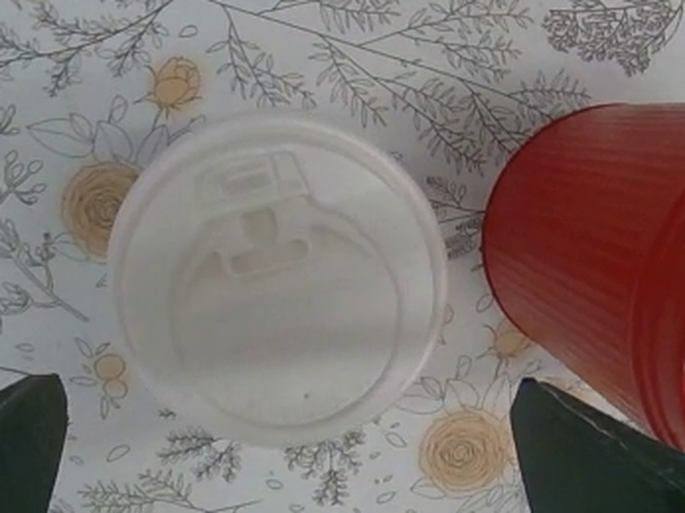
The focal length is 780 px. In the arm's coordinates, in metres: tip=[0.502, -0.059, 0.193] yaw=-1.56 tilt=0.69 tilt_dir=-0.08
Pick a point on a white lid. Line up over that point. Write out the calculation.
White lid: pixel (279, 257)
Going straight down, the gripper lands at: (278, 337)
Offset right in the picture ≈ 0.000 m
Offset up in the picture ≈ 0.021 m
Picture right, in the arm's axes = (cos(yaw), sin(yaw)) = (cos(-1.56), sin(-1.56)) = (0.011, -1.000)
Picture up, in the arm's axes = (-sin(yaw), cos(yaw)) = (1.000, 0.011)
Move = offset right × picture right + offset up × picture up = 0.000 × (0.011, -1.000) + 0.021 × (1.000, 0.011) = (0.021, 0.000) m
Goal = tip + move = (0.502, -0.059) + (0.021, 0.000) = (0.523, -0.059) m
Length of the move = √(0.021² + 0.000²) = 0.021 m
Lined up before moving (within 0.02 m)? 0.021 ≥ 0.02, so no
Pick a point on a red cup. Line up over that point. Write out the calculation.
Red cup: pixel (612, 212)
Going straight down, the gripper lands at: (278, 337)
Offset right in the picture ≈ 0.092 m
Offset up in the picture ≈ 0.030 m
Picture right, in the arm's axes = (cos(yaw), sin(yaw)) = (cos(-1.56), sin(-1.56)) = (0.011, -1.000)
Picture up, in the arm's axes = (-sin(yaw), cos(yaw)) = (1.000, 0.011)
Move = offset right × picture right + offset up × picture up = 0.092 × (0.011, -1.000) + 0.030 × (1.000, 0.011) = (0.031, -0.092) m
Goal = tip + move = (0.502, -0.059) + (0.031, -0.092) = (0.533, -0.151) m
Length of the move = √(0.031² + (-0.092)²) = 0.097 m
Lined up before moving (within 0.02 m)? 0.097 ≥ 0.02, so no
